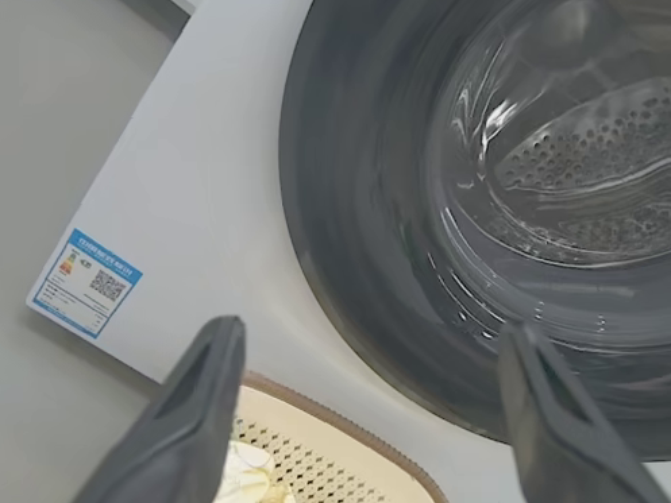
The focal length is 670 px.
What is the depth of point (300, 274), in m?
0.527
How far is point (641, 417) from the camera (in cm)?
51.7
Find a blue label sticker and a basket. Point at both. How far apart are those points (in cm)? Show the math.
Blue label sticker: pixel (89, 282), depth: about 55.9 cm
Basket: pixel (353, 482), depth: about 61.3 cm
Gap across the image: about 28.7 cm
Depth gap = 61.3 - 55.9 = 5.4 cm
Distance = sqrt(gap across the image^2 + depth gap^2) = sqrt(28.7^2 + 5.4^2) = 29.2 cm
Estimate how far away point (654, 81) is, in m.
0.455
